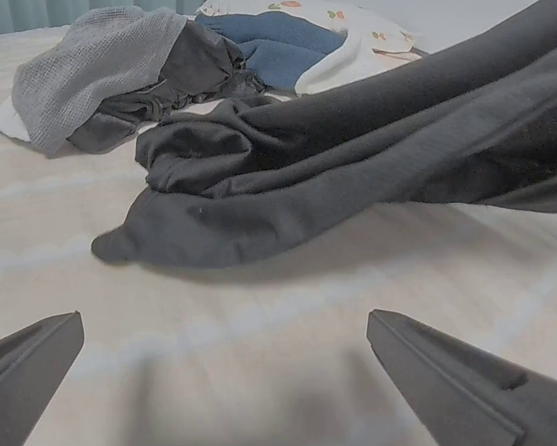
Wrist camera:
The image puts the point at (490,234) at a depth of 9.6 inches.
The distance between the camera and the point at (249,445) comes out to 4.7 inches.
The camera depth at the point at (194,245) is 6.7 inches.
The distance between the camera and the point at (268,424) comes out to 5.0 inches.
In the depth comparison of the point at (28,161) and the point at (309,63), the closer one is the point at (28,161).
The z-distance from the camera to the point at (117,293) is 6.2 inches.
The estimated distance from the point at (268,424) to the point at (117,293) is 4.0 inches.
